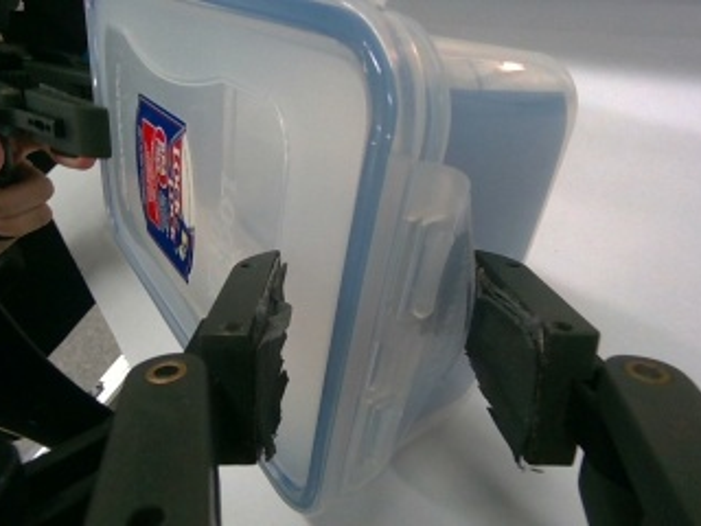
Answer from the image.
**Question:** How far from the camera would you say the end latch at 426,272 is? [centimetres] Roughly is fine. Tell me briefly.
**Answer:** 10 centimetres from the camera.

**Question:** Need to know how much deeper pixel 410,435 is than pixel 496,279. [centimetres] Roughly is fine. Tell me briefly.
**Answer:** Approximately 8 centimetres.

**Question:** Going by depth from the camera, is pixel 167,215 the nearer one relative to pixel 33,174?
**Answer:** Yes.

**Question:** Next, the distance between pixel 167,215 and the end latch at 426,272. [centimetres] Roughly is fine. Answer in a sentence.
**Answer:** It's about 16 centimetres.

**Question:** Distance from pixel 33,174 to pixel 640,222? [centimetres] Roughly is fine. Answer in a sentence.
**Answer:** The distance is about 31 centimetres.

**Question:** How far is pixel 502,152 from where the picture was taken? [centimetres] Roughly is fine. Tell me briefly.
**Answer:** Looks like 11 centimetres.

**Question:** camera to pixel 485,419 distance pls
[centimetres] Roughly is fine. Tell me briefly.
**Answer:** Estimated at 16 centimetres.

